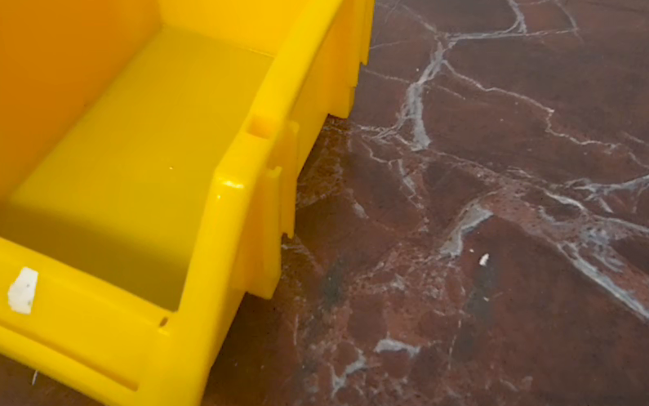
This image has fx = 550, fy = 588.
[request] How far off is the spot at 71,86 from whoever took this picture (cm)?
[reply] 22.3
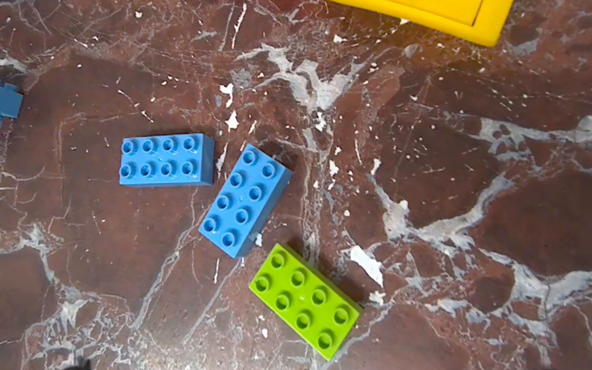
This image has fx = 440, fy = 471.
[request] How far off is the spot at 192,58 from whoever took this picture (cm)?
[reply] 33.6
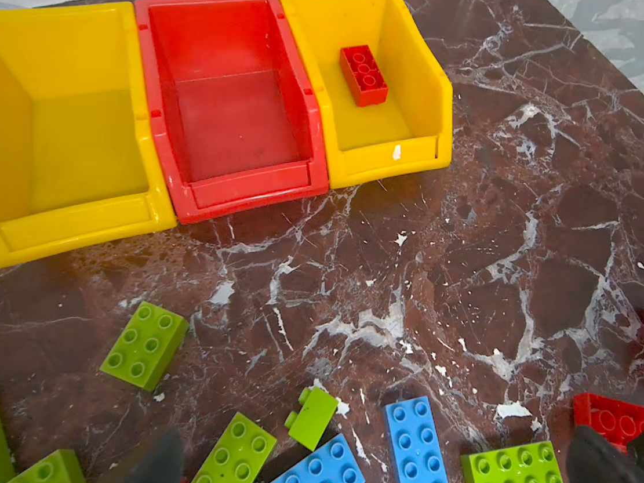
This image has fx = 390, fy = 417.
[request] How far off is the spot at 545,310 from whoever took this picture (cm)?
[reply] 32.7
